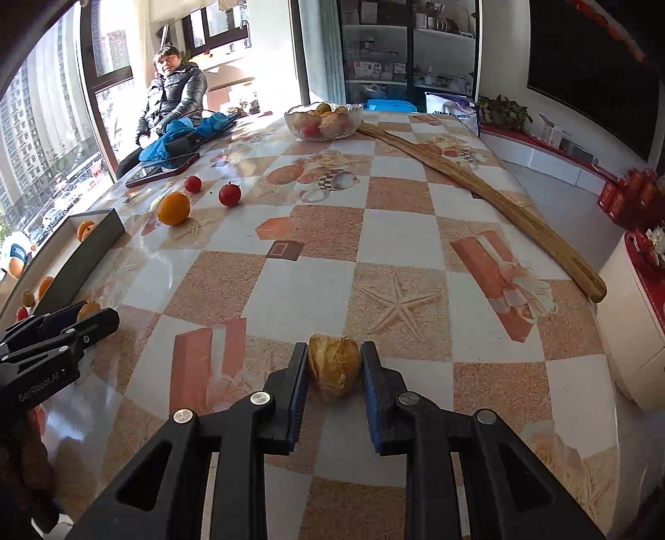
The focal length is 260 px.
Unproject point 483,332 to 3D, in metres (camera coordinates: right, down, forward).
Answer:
(0.086, 0.028, 0.129)

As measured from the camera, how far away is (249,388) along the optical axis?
0.118m

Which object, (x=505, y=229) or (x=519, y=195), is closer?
(x=505, y=229)

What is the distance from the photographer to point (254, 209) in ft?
0.736

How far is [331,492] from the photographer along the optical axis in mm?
84

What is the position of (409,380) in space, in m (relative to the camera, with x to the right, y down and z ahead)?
(0.036, 0.048, 0.117)

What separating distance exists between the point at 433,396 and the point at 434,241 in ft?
0.375

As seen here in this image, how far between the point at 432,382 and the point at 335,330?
0.194 ft

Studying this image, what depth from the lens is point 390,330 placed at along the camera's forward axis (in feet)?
0.447

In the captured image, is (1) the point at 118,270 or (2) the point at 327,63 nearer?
(1) the point at 118,270

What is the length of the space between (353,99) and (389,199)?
5.652 feet

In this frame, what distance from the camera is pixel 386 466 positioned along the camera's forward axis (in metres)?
0.090

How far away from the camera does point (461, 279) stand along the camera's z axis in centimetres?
15.5

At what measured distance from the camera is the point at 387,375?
93mm

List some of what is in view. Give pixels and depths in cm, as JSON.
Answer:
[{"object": "long wooden stick", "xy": [478, 186], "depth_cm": 21.5}]

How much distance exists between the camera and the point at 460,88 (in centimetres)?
120.3

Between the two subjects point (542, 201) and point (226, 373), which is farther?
point (542, 201)

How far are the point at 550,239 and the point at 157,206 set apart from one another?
0.426 m
